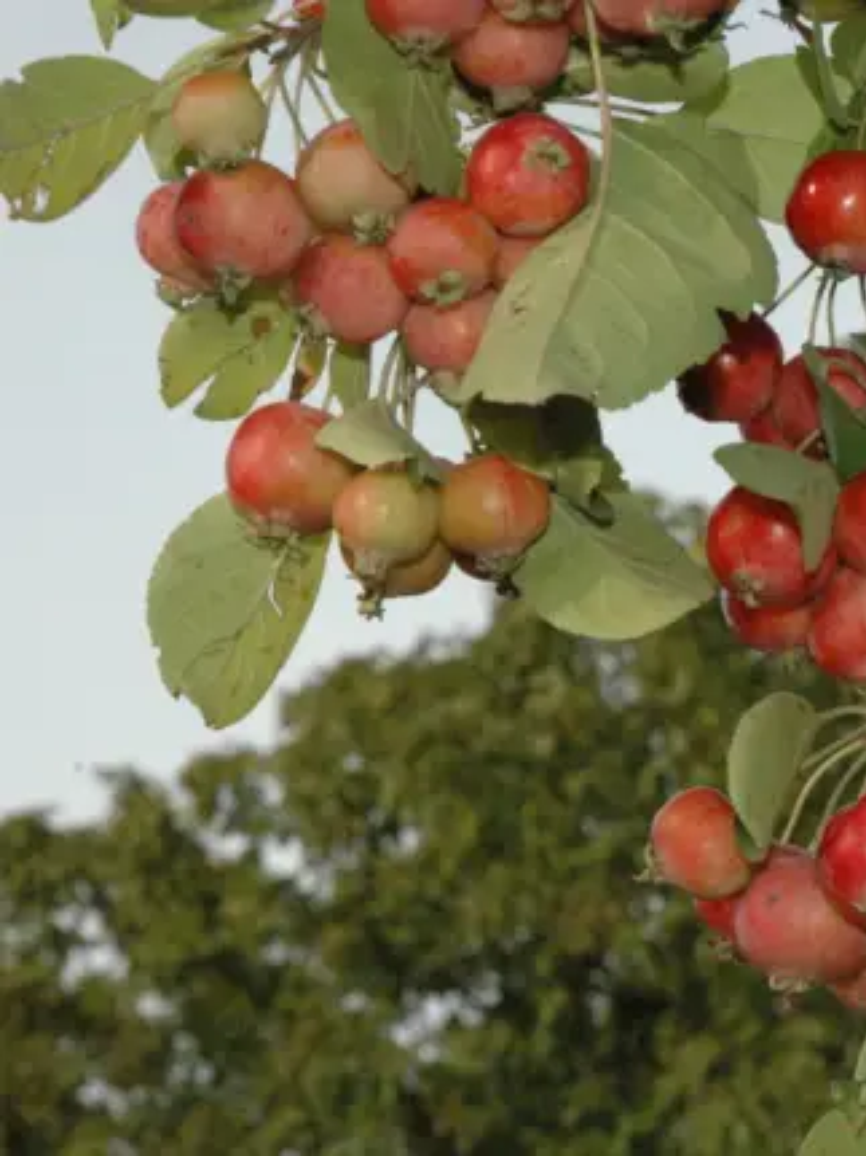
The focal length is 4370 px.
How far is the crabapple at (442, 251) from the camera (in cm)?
78.9
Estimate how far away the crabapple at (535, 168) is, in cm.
78.9
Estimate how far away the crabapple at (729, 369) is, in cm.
83.7
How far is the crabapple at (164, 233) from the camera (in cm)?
83.4
